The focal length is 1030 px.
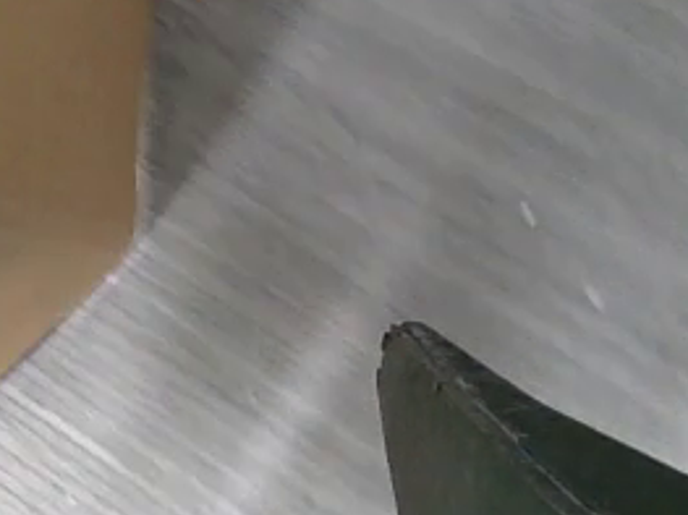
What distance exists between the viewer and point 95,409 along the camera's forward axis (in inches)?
9.01

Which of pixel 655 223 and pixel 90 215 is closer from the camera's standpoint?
pixel 90 215

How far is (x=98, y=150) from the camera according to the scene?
0.197 metres

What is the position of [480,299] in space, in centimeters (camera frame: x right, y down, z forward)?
(2.7, 0.8, 22.0)

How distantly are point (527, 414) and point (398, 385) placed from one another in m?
0.035

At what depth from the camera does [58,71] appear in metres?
0.172

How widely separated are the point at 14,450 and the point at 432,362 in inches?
5.55

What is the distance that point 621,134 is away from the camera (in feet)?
0.710

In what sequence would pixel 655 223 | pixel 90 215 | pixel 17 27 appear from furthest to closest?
pixel 655 223, pixel 90 215, pixel 17 27

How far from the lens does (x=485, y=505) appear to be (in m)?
0.104

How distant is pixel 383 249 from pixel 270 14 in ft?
0.185

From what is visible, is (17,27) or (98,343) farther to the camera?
(98,343)

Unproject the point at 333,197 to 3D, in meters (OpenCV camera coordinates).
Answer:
(-0.003, -0.013, 0.222)

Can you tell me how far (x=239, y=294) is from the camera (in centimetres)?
22.5

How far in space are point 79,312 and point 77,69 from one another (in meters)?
0.068

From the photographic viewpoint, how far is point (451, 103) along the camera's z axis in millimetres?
219

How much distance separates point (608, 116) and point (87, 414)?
0.423 ft

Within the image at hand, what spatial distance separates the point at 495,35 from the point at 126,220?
0.087 metres

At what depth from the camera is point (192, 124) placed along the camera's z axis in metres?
0.224

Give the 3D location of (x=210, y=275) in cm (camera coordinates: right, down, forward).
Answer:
(-3.0, 0.4, 22.5)

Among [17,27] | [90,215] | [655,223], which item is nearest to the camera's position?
[17,27]

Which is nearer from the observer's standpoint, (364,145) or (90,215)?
(90,215)

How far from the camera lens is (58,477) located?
230mm
